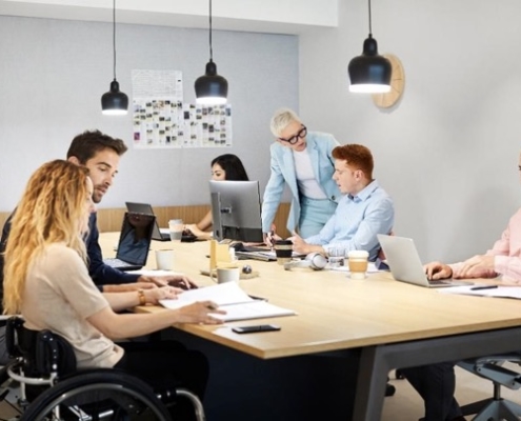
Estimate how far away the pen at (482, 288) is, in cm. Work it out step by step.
Edges: (469, 288), (497, 286)
Real span across the line of sight ≈ 11.0 cm
Apparent span = sqrt((497 - 469)^2 + (288 - 286)^2) = 28 px
Focal length ≈ 850 px
Distance = focal length * real span / apparent span = 850 * 11.0 / 28 = 333.9 cm
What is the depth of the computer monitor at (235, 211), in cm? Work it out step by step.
Edges: (235, 181), (235, 240)
Real span across the line of sight ≈ 32.4 cm
Apparent span = 240 - 181 = 59 px
Distance = focal length * real span / apparent span = 850 * 32.4 / 59 = 466.8 cm
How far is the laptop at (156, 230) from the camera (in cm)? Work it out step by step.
Edges: (131, 202), (168, 241)
Real span across the line of sight ≈ 37.3 cm
Apparent span = sqrt((168 - 131)^2 + (241 - 202)^2) = 54 px
Distance = focal length * real span / apparent span = 850 * 37.3 / 54 = 587.1 cm
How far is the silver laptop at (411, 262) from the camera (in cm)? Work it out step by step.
Edges: (378, 235), (472, 283)
Real span across the line of sight ≈ 42.5 cm
Apparent span = sqrt((472 - 378)^2 + (283 - 235)^2) = 106 px
Distance = focal length * real span / apparent span = 850 * 42.5 / 106 = 340.8 cm
